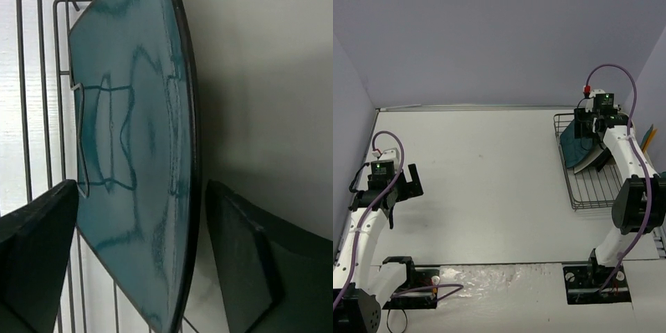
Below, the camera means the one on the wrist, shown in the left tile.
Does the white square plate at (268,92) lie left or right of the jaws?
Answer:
Right, I think.
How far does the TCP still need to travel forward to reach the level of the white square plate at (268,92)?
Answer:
Estimated 13 millimeters.
